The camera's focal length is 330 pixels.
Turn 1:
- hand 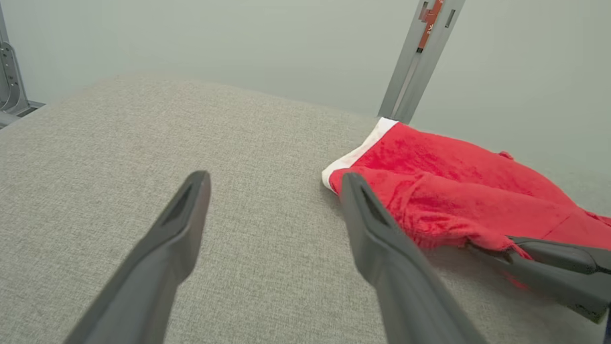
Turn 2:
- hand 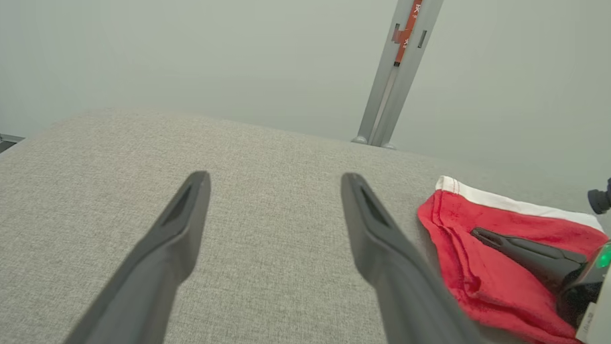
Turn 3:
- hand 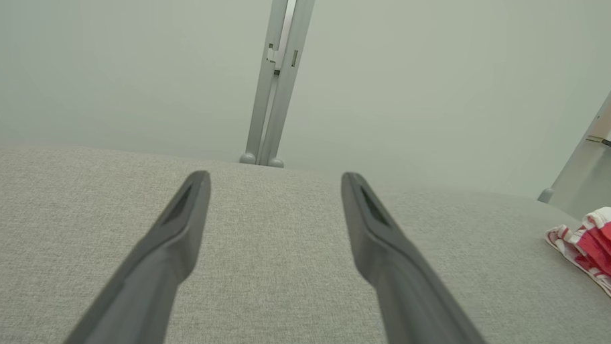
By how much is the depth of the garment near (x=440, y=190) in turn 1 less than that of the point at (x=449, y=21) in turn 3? 50.6 centimetres
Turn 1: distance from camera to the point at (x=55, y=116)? roughly 33.5 centimetres
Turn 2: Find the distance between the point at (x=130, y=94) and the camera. roughly 76.4 centimetres
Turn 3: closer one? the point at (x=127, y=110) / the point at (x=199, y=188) the point at (x=199, y=188)
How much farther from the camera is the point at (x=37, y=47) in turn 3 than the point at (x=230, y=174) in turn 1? 27.1 centimetres
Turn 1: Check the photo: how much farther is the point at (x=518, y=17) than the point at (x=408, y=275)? roughly 60.7 centimetres
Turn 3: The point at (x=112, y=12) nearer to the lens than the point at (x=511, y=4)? yes
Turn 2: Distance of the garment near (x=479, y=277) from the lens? roughly 24.6 centimetres
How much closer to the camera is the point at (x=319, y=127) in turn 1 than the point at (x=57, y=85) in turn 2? 33.6 centimetres
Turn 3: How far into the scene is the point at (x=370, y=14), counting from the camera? roughly 71.2 centimetres
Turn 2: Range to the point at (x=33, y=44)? roughly 69.4 centimetres
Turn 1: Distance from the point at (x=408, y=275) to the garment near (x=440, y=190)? roughly 20.5 centimetres
